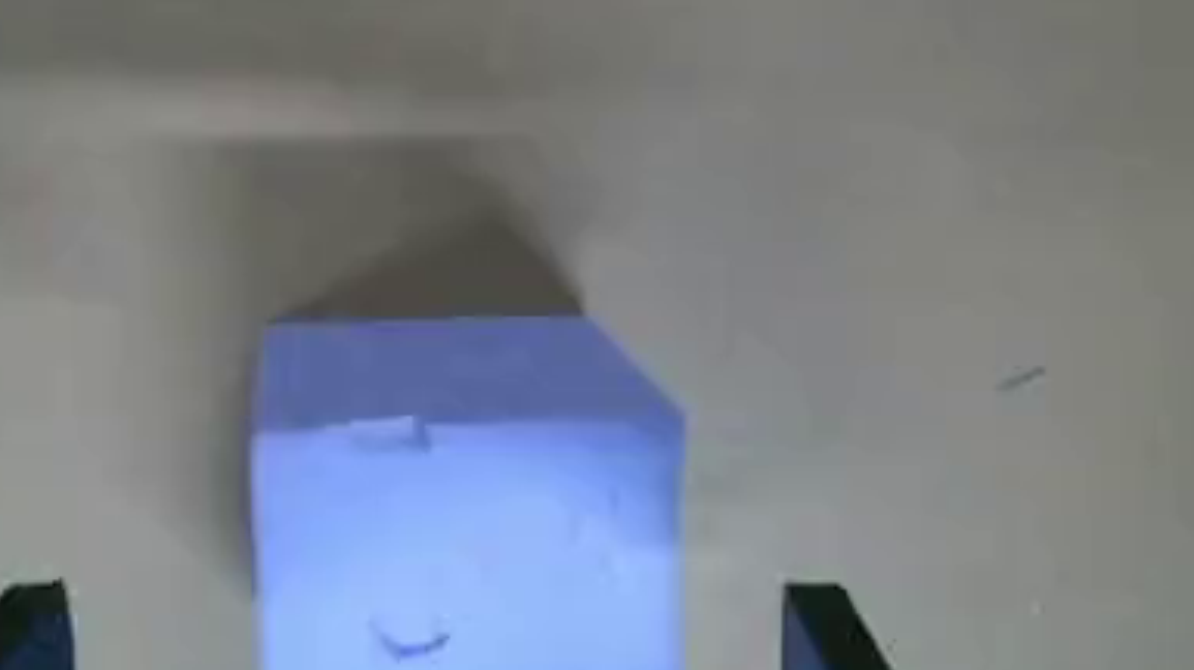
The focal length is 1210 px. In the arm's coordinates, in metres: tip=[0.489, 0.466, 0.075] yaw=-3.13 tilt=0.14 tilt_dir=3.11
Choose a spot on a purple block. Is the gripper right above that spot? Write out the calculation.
Purple block: at (460, 572)
Where the gripper would land: (435, 579)
Offset right in the picture: about 0.003 m
Offset up in the picture: about 0.000 m
Picture right, in the arm's axes = (cos(yaw), sin(yaw)) = (cos(-3.13), sin(-3.13)) = (-1.000, -0.012)
Picture up, in the arm's axes = (-sin(yaw), cos(yaw)) = (0.012, -1.000)
Move = offset right * picture right + offset up * picture up = 0.003 * (-1.000, -0.012) + 0.000 * (0.012, -1.000) = (-0.003, 0.000) m
Goal = tip + move = (0.489, 0.466) + (-0.003, 0.000) = (0.486, 0.466) m
Distance to move = sqrt((-0.003)^2 + 0.000^2) = 0.003 m
Lined up (within 0.02 m)? 0.003 < 0.02, so yes
